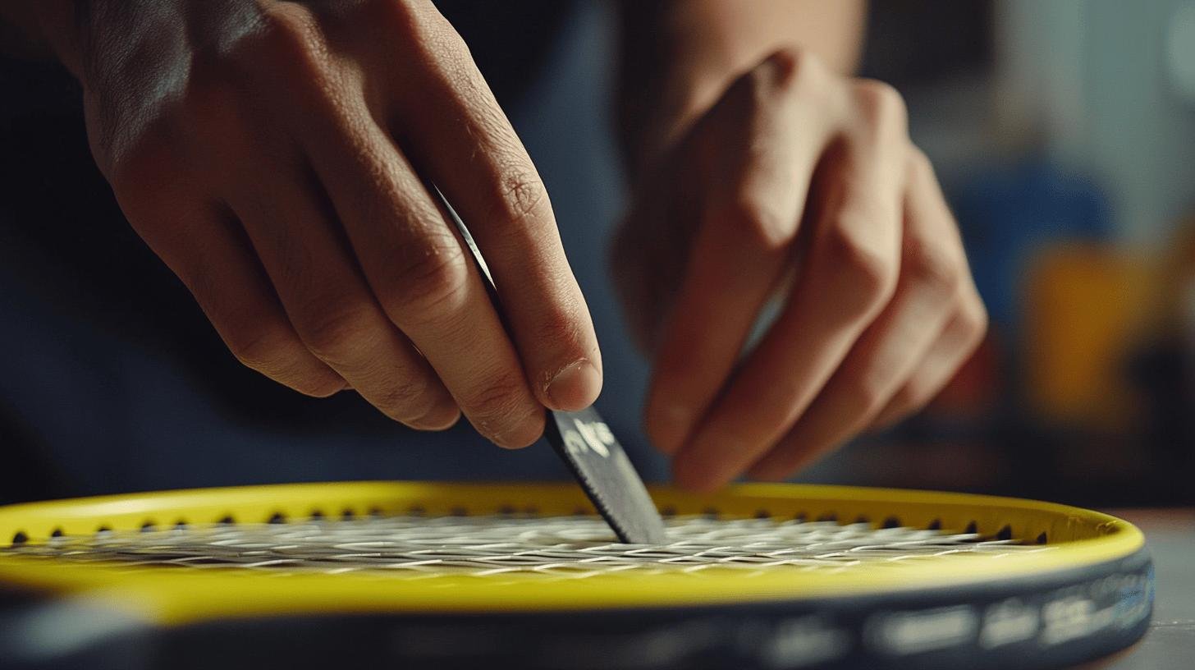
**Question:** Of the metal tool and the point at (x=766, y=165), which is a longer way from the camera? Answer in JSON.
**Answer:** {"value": "point at (x=766, y=165)"}

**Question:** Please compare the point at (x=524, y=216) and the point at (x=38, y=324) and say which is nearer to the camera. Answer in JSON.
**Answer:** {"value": "point at (x=524, y=216)"}

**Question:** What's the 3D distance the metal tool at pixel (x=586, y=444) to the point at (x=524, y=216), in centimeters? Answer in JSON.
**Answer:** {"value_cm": 7.7}

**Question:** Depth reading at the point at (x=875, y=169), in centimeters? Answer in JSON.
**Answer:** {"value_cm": 52.6}

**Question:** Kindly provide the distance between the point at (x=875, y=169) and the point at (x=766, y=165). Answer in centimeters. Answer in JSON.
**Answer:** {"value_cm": 3.7}

